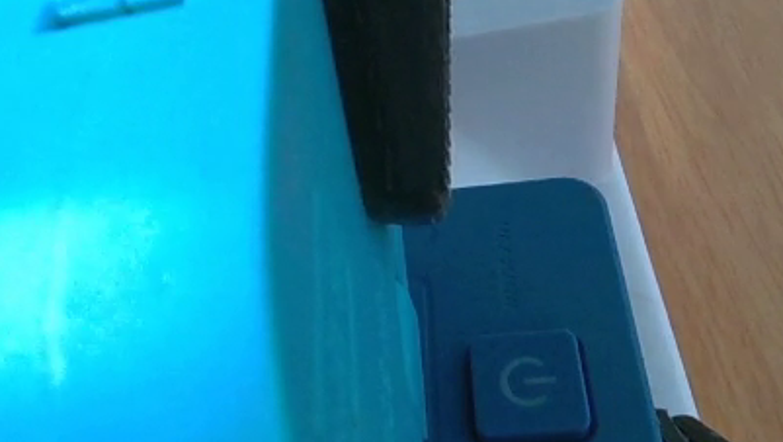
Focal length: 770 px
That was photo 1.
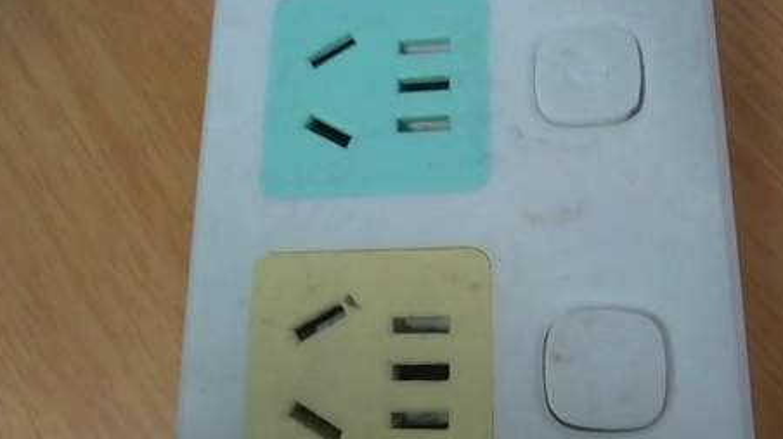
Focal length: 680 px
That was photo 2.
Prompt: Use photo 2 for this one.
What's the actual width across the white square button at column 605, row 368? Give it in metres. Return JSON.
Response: {"answer_m": 0.015}

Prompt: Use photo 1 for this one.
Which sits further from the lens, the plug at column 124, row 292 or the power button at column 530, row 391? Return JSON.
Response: {"answer": "power button"}

